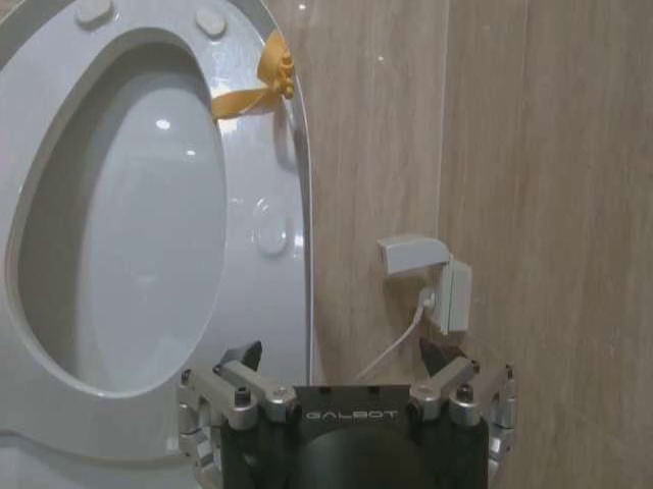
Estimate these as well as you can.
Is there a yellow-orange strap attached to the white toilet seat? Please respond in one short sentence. Yes, a yellow-orange strap is attached to the toilet seat.
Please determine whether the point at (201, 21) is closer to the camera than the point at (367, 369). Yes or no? Yes
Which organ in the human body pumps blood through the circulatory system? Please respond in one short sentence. The heart pumps blood through the circulatory system.
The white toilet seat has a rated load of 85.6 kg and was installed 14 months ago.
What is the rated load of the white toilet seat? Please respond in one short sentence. The rated load of the white toilet seat is 85.6 kg.
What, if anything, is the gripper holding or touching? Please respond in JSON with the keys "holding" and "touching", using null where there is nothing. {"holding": null, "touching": null}
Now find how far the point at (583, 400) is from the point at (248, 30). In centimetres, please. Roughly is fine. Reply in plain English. The real-world distance between the point at (248, 30) and the point at (583, 400) is approximately 46 centimetres.
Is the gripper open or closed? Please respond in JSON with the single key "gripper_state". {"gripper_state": "open"}
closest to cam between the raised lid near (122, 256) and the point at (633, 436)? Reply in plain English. The nearer to the camera, of the raised lid near (122, 256) and the point at (633, 436), is the point at (633, 436).
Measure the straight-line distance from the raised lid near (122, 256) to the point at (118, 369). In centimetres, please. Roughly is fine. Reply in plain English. Taking depth into account, the raised lid near (122, 256) and the point at (118, 369) are 9 centimetres apart.
